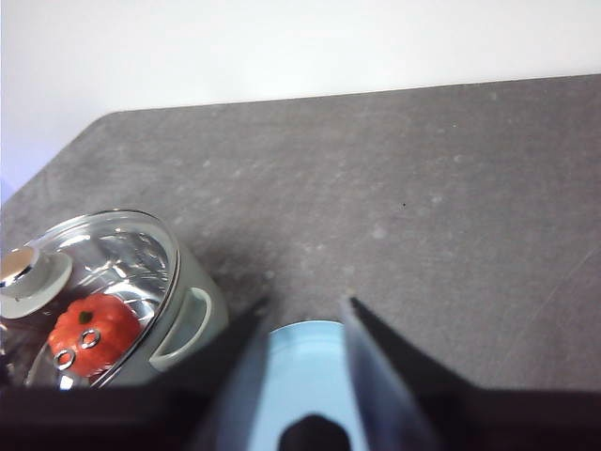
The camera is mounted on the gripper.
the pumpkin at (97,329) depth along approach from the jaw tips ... 220 millimeters
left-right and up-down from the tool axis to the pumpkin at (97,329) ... left: 196 millimeters, down: 163 millimeters
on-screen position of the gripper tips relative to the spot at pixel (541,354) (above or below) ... above
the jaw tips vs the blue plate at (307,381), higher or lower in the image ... higher
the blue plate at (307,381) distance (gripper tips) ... 314 millimeters
